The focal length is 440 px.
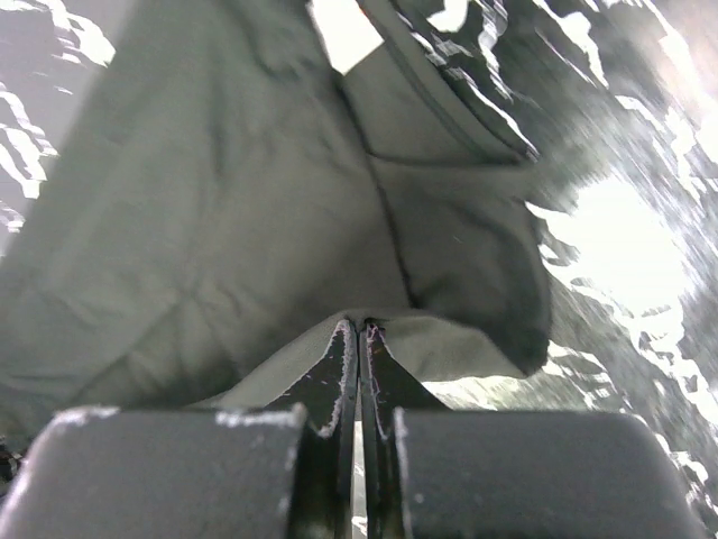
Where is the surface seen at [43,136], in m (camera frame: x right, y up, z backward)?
(-0.217, 0.093, -0.293)

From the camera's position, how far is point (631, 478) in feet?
0.101

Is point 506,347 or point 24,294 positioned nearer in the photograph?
point 506,347

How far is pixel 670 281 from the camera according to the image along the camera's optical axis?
202mm

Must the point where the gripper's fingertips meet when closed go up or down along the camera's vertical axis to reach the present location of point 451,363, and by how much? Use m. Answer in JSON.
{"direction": "down", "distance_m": 0.029}

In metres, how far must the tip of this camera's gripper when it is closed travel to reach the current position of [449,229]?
0.100

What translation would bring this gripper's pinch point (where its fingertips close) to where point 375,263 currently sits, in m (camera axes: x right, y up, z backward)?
(0.008, 0.026, -0.102)

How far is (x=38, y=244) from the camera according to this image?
0.344 meters

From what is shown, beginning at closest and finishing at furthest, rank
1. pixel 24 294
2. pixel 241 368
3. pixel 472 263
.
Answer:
pixel 472 263
pixel 241 368
pixel 24 294

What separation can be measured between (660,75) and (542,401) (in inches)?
6.81

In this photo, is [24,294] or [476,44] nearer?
[476,44]

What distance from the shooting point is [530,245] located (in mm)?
217

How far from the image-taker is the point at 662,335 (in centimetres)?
21.4

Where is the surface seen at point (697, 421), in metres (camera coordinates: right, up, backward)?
(0.175, -0.077, -0.227)

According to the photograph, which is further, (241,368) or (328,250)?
(241,368)

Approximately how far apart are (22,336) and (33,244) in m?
0.119

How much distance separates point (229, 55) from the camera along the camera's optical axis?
8.94 inches

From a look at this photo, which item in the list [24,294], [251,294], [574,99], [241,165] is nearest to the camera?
[574,99]

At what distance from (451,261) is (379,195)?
5.1 cm

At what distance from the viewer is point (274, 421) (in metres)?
0.034

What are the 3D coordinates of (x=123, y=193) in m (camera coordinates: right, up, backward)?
(-0.160, 0.054, -0.292)

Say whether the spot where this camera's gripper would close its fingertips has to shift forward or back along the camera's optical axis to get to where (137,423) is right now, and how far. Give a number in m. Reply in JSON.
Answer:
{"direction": "back", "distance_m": 0.115}

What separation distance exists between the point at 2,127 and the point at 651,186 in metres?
0.398

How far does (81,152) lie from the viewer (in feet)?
0.945

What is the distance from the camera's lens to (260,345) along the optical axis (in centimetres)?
30.9

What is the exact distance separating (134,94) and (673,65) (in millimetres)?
271

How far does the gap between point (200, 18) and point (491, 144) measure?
16.1cm
